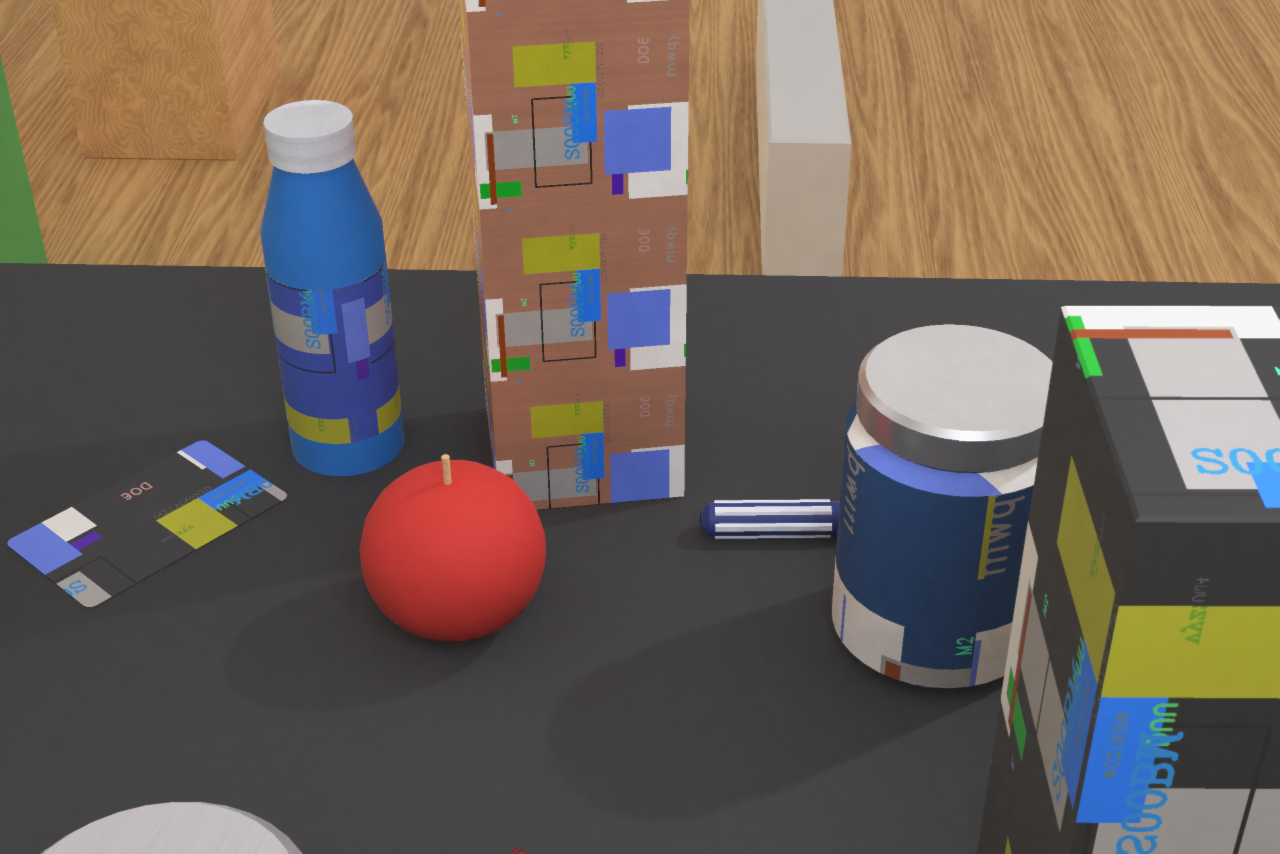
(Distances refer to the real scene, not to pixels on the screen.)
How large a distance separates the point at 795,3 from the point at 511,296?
7.177 feet

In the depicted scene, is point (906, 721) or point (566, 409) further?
point (566, 409)

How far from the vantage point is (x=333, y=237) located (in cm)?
60.8

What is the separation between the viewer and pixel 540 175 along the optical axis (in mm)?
567

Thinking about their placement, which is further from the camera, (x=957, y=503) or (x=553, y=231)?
(x=553, y=231)

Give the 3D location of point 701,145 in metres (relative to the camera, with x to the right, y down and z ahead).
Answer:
(0.098, -0.449, 2.822)

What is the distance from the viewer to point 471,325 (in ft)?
2.460

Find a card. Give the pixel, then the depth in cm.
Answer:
[145, 523], 63.9 cm

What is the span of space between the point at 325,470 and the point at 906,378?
0.240 meters

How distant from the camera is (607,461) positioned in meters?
0.636

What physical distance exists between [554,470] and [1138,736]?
0.309 meters

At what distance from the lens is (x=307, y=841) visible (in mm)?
517

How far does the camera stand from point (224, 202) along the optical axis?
2673mm

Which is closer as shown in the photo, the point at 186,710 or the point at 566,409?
the point at 186,710

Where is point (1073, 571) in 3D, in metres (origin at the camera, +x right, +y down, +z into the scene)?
(0.093, 0.031, 0.379)

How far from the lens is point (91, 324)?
2.467ft

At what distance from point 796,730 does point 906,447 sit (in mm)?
100

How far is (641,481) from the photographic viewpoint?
2.112 ft

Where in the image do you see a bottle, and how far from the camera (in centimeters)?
(329,294), 61.8 centimeters
